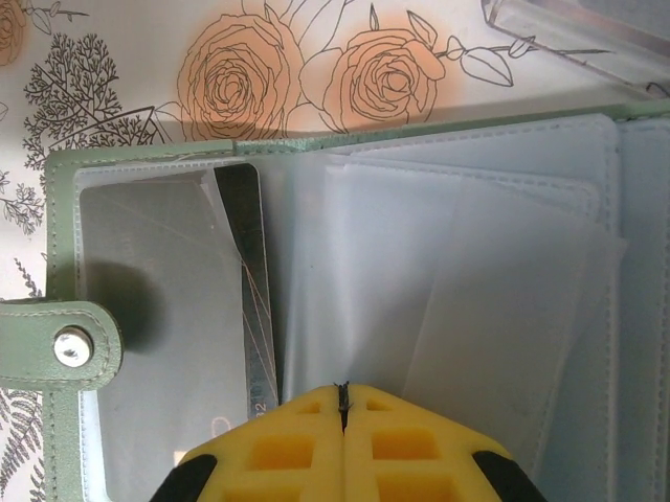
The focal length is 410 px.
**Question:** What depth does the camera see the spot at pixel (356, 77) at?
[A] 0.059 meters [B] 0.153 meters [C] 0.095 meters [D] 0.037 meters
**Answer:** C

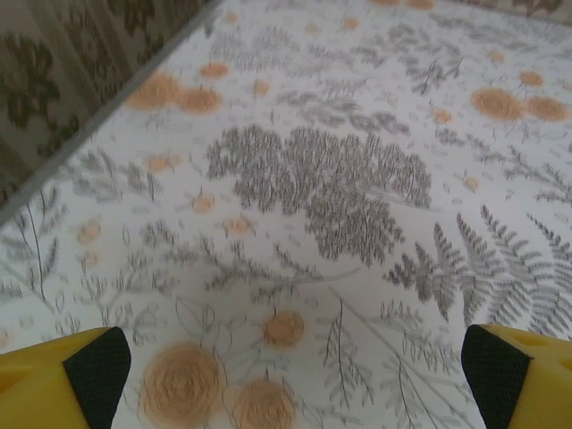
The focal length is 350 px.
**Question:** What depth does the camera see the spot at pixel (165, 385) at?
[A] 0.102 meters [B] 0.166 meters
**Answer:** B

